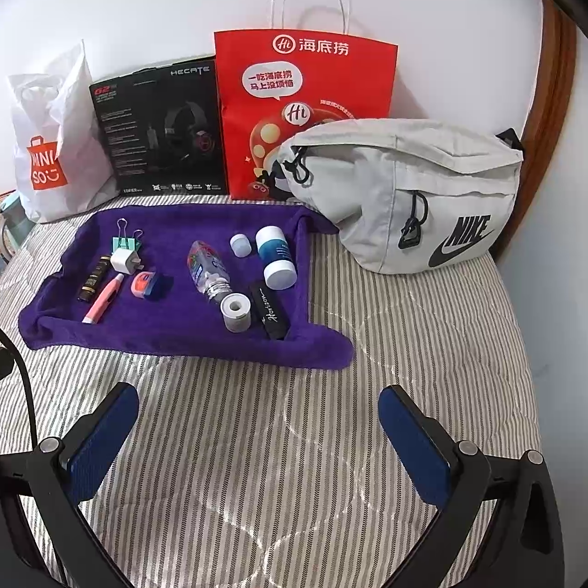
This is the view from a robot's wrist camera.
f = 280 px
Input: If the image were flipped top-to-bottom, would the tape roll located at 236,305 lie to the left or right of the grey Nike pouch?
Output: left
Input: Suppose someone at the camera is told the grey Nike pouch is leftward of the tape roll. Were they told the truth?
Output: no
Input: Turn the image upside down: which of the tape roll or the grey Nike pouch would now appear lower?
Output: the grey Nike pouch
Input: To put the purple towel located at 175,324 at the image centre by sliding the object itself, should it move left or right?
Output: right
